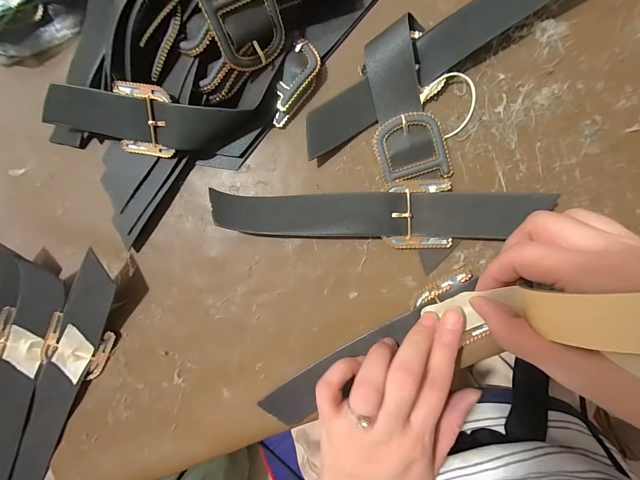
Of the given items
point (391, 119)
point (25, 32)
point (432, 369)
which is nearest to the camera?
point (432, 369)

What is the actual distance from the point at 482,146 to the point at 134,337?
0.996ft

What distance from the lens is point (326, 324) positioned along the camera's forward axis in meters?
0.224

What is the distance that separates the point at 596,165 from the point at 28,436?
47.5cm

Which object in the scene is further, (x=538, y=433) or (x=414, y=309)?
(x=538, y=433)

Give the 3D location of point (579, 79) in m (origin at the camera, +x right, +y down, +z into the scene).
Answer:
(0.177, -0.109, 0.204)

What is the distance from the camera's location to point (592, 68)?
8.02 inches

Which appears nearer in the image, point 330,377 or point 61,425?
point 330,377

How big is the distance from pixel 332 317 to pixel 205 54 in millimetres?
203

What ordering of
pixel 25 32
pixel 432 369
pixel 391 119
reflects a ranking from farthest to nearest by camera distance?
1. pixel 25 32
2. pixel 391 119
3. pixel 432 369

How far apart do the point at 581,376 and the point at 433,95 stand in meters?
0.186

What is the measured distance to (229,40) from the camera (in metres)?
0.189

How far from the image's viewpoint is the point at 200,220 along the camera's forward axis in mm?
235

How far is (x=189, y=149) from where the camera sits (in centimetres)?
21.7

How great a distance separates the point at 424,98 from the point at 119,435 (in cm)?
35.0

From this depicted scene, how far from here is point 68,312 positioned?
226mm

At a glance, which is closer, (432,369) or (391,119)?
(432,369)

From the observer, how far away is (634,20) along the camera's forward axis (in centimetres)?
19.9

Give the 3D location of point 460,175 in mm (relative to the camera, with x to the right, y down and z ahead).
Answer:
(100, -46, 213)

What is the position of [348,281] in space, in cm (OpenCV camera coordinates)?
(2.1, 3.1, 22.2)

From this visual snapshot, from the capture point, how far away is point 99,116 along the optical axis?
0.714 ft

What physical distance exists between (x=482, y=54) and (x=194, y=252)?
0.257 m

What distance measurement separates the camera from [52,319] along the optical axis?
0.756 ft
